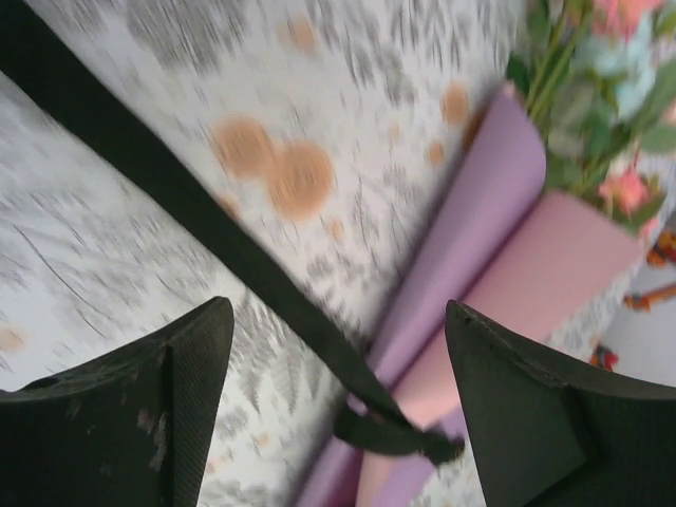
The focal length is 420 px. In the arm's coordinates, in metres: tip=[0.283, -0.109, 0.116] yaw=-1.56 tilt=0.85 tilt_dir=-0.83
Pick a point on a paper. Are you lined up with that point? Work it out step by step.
Paper: at (475, 222)
Where the gripper would land if it went straight down: (215, 239)
Gap right in the image ≈ 0.174 m
Gap up in the image ≈ -0.011 m, ignoring height (the point only appears above the landing spot because of the viewpoint)
Image right, in the arm's axes = (cos(yaw), sin(yaw)) = (cos(-1.56), sin(-1.56)) = (0.011, -1.000)
Image up, in the arm's axes = (-sin(yaw), cos(yaw)) = (1.000, 0.011)
Move = gap right * image right + gap up * image up = 0.174 * (0.011, -1.000) + (-0.011) * (1.000, 0.011) = (-0.009, -0.174) m
Target = tip + move = (0.283, -0.109) + (-0.009, -0.174) = (0.274, -0.283) m
Length of the move = sqrt((-0.009)^2 + (-0.174)^2) = 0.174 m
Lined up (within 0.02 m)? 0.174 >= 0.02, so no
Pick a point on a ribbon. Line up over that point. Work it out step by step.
Ribbon: at (190, 201)
Where the gripper would land if it went straight down: (215, 239)
Gap right in the image ≈ -0.011 m
Gap up in the image ≈ 0.023 m
Image right, in the arm's axes = (cos(yaw), sin(yaw)) = (cos(-1.56), sin(-1.56)) = (0.011, -1.000)
Image up, in the arm's axes = (-sin(yaw), cos(yaw)) = (1.000, 0.011)
Move = gap right * image right + gap up * image up = -0.011 * (0.011, -1.000) + 0.023 * (1.000, 0.011) = (0.023, 0.011) m
Target = tip + move = (0.283, -0.109) + (0.023, 0.011) = (0.306, -0.098) m
Length of the move = sqrt(0.023^2 + 0.011^2) = 0.025 m
Lined up to begin with (within 0.02 m)? 0.025 >= 0.02, so no
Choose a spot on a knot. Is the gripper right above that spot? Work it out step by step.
Knot: at (396, 434)
Where the gripper would land if it went straight down: (215, 239)
Gap right in the image ≈ 0.100 m
Gap up in the image ≈ -0.158 m
Image right, in the arm's axes = (cos(yaw), sin(yaw)) = (cos(-1.56), sin(-1.56)) = (0.011, -1.000)
Image up, in the arm's axes = (-sin(yaw), cos(yaw)) = (1.000, 0.011)
Move = gap right * image right + gap up * image up = 0.100 * (0.011, -1.000) + (-0.158) * (1.000, 0.011) = (-0.157, -0.102) m
Target = tip + move = (0.283, -0.109) + (-0.157, -0.102) = (0.126, -0.211) m
Length of the move = sqrt((-0.157)^2 + (-0.102)^2) = 0.187 m
Lined up (within 0.02 m)? 0.187 >= 0.02, so no
